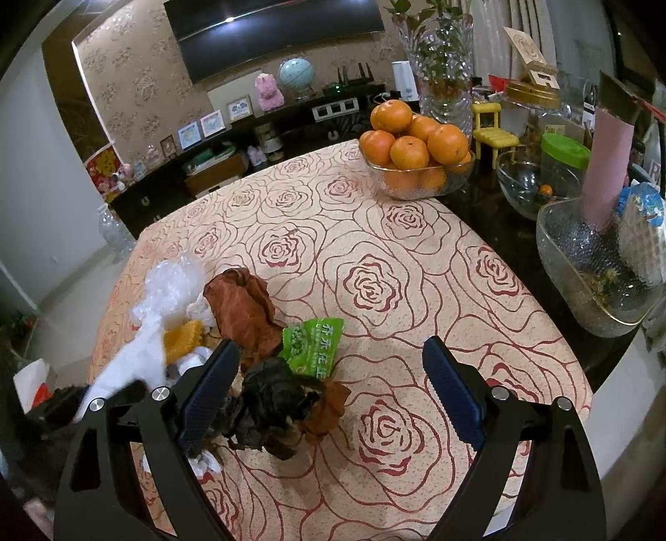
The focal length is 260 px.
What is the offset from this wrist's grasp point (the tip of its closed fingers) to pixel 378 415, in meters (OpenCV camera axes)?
(0.037, 0.073, 0.047)

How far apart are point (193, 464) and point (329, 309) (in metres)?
0.203

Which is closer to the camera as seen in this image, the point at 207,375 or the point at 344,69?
the point at 207,375

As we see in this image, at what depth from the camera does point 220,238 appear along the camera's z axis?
414 millimetres

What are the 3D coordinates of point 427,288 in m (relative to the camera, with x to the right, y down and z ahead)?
(0.097, 0.014, 0.246)

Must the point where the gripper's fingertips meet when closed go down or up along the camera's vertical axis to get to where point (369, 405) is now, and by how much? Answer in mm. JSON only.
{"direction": "down", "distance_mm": 68}

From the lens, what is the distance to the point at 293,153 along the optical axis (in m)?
1.183

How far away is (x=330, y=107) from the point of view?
42.91 inches

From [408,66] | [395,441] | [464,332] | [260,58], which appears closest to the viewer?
[395,441]

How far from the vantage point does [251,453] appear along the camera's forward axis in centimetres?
17.3

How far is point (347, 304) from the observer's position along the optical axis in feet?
0.848

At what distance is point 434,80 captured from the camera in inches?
12.98

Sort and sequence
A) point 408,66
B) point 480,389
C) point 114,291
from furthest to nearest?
point 408,66 → point 114,291 → point 480,389

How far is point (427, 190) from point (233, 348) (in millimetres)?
313

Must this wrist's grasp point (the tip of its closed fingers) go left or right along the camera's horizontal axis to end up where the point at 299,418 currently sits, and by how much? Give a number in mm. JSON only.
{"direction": "left", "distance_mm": 21}

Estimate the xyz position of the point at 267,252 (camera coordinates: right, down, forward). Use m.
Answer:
(-0.088, -0.031, 0.350)

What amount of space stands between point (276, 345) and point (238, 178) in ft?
4.353

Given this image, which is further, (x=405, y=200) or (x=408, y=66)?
(x=408, y=66)

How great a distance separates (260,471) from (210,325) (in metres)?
0.169

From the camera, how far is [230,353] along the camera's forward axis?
10.2 cm

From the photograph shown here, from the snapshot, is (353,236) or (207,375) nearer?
(207,375)

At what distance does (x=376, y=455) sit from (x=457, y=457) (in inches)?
2.44

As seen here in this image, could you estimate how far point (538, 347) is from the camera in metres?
0.166

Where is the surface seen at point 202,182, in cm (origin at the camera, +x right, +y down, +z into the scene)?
(-71.9, -51.5, 125.1)

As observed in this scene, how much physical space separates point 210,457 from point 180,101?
1838 mm

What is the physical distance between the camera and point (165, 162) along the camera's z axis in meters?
1.094

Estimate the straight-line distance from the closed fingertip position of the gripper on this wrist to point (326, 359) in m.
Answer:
0.084
